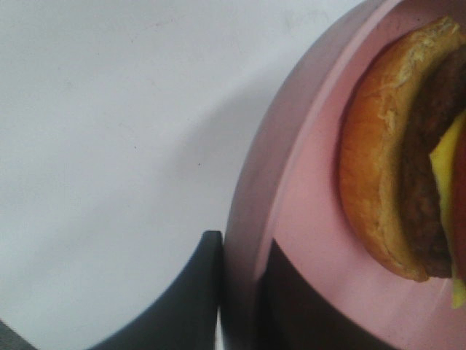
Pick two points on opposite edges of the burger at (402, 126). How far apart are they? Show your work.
Real span ≈ 9.0 cm
Edge pixels: (402, 37), (402, 276)
Span in pixels = 276 − 37 = 239 px
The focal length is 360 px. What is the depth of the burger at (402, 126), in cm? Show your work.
Depth = focal length × real span / span in pixels = 360 × 9.0 / 239 = 13.6 cm
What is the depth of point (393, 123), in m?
0.124
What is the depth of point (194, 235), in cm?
29.0
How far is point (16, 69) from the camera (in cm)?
21.0
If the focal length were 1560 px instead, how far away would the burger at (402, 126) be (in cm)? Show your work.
Depth = focal length × real span / span in pixels = 1560 × 9.0 / 239 = 58.7 cm
